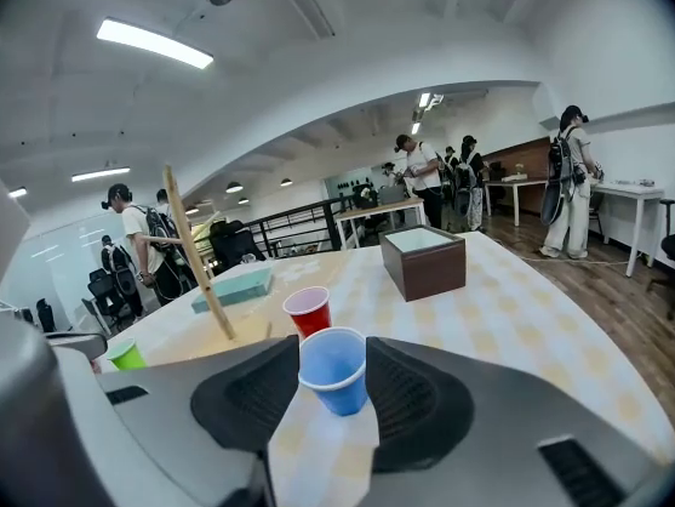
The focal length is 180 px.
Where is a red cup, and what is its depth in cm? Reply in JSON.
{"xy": [307, 302], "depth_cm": 30.8}
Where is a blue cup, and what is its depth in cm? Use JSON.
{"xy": [333, 352], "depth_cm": 18.7}
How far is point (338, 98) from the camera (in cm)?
226.0
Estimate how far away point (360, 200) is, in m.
2.80
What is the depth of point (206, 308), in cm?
50.0
